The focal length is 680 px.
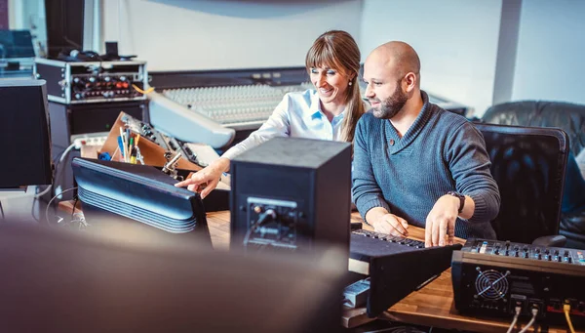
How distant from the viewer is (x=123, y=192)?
1554 mm

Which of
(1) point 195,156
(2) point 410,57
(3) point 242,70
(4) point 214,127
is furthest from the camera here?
(3) point 242,70

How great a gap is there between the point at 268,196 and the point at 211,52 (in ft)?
11.0

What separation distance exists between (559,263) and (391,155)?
92 centimetres

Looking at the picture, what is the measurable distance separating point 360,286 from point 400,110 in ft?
2.97

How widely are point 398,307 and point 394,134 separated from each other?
886mm

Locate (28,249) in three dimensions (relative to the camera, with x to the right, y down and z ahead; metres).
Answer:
(-0.26, 0.08, 0.66)

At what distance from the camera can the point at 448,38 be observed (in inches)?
185

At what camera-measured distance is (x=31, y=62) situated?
4016mm

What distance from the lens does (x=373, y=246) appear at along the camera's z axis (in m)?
1.62

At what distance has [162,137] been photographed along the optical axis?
9.45 ft

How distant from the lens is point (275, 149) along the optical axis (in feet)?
3.91

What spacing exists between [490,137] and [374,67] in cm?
53

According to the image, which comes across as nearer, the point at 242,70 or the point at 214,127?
the point at 214,127

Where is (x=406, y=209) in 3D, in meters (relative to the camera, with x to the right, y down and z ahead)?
(0.38, 0.14, 2.28)

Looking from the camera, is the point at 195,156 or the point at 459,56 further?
the point at 459,56

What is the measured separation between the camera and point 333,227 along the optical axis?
1.21m

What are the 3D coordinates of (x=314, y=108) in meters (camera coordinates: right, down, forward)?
(0.08, -0.22, 2.63)

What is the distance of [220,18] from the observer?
4.35 m

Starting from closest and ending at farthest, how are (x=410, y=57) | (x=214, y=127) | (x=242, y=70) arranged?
1. (x=410, y=57)
2. (x=214, y=127)
3. (x=242, y=70)

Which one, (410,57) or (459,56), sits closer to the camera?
(410,57)

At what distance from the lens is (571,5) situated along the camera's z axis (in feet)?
14.7

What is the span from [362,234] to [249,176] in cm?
69
